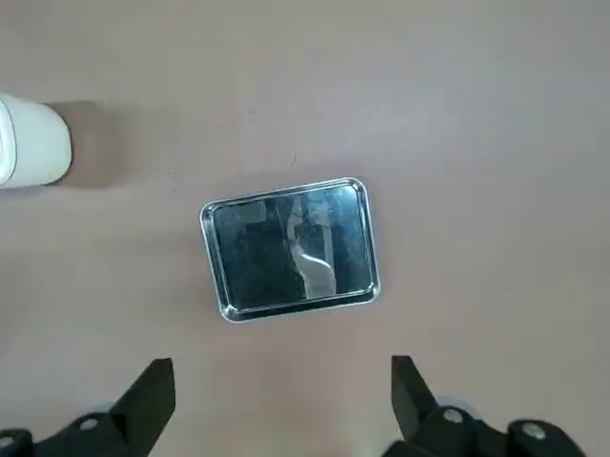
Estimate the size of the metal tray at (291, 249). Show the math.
Real span ≈ 26.6 cm
Edges: (210, 264), (372, 237)
Apparent span = √((372 - 210)² + (264 - 237)²) = 164 px
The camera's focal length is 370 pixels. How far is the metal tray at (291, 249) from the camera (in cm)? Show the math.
Distance from the camera = focal length × real span / apparent span = 370 × 26.6 / 164 = 60.0 cm
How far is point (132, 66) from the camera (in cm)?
57.2
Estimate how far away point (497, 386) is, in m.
0.626
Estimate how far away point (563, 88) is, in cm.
55.0
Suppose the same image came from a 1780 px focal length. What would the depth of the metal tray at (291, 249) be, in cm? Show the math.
Distance from the camera = focal length × real span / apparent span = 1780 × 26.6 / 164 = 288.7 cm
